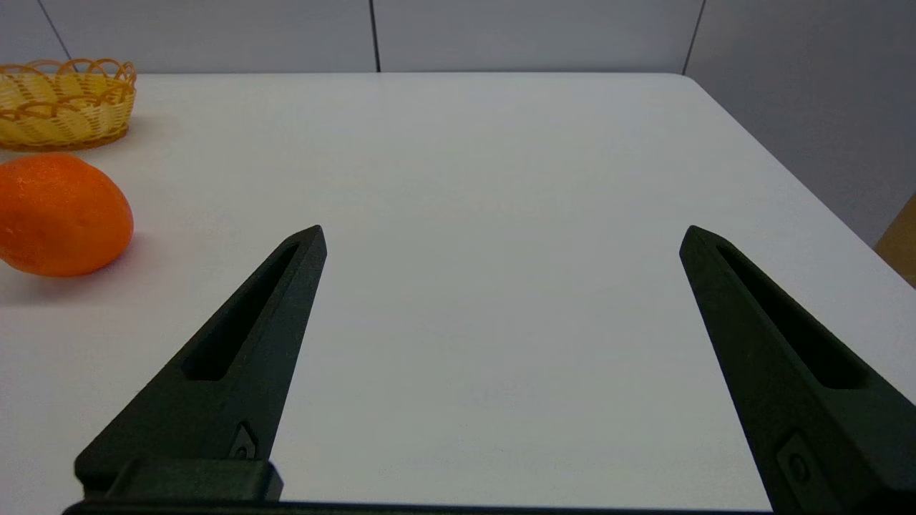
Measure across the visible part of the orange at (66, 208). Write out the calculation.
Physical size: about 8.1 cm
Endpoints: (66, 154), (66, 275)
Apparent size = 275 - 154 = 121 px
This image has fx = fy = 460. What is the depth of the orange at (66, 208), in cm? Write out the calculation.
Depth = focal length * physical size / apparent size = 460 * 8.1 / 121 = 30.8 cm
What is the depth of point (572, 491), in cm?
21.5
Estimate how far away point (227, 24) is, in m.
0.596
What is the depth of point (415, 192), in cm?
40.1
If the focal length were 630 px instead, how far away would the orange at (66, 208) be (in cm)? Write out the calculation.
Depth = focal length * physical size / apparent size = 630 * 8.1 / 121 = 42.2 cm
